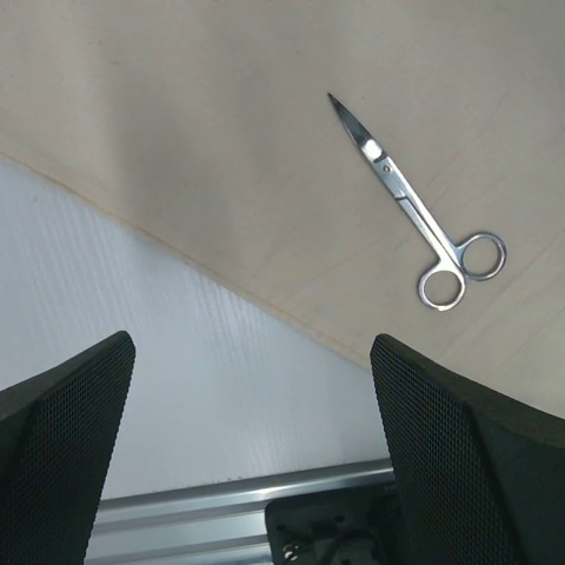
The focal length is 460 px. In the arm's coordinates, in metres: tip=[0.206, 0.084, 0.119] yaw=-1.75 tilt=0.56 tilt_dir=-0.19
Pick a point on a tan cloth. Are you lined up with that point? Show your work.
Tan cloth: at (183, 114)
Going straight down, the gripper lands at: (252, 265)
Error right in the picture ~ -0.034 m
Error up in the picture ~ 0.077 m
Picture right, in the arm's axes = (cos(yaw), sin(yaw)) = (cos(-1.75), sin(-1.75)) = (-0.178, -0.984)
Picture up, in the arm's axes = (-sin(yaw), cos(yaw)) = (0.984, -0.178)
Move = error right * picture right + error up * picture up = -0.034 * (-0.178, -0.984) + 0.077 * (0.984, -0.178) = (0.082, 0.020) m
Target = tip + move = (0.206, 0.084) + (0.082, 0.020) = (0.288, 0.104) m
Distance to move = sqrt(0.082**2 + 0.020**2) = 0.084 m
Lined up (within 0.02 m)? 0.084 >= 0.02, so no
